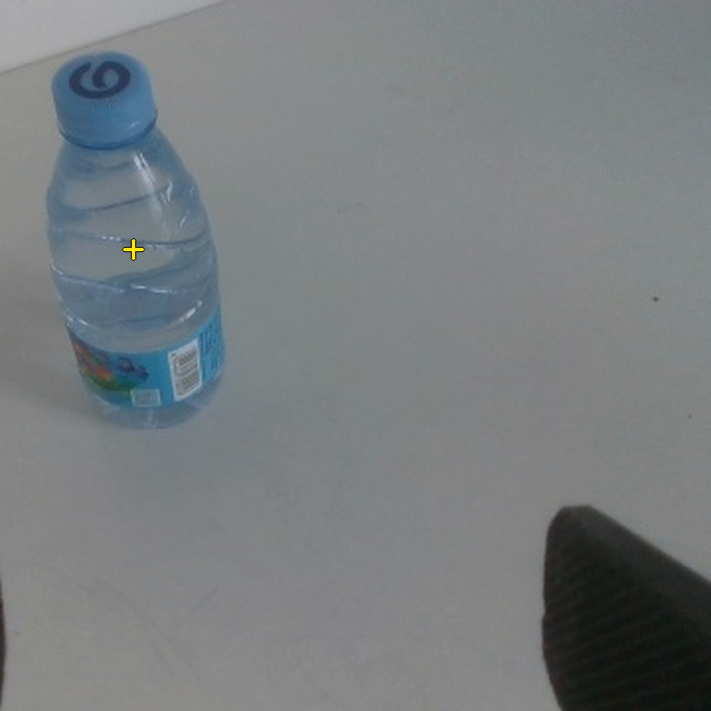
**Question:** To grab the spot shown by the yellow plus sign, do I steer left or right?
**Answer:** left

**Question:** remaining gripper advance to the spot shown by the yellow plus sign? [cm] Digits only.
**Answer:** 20.2

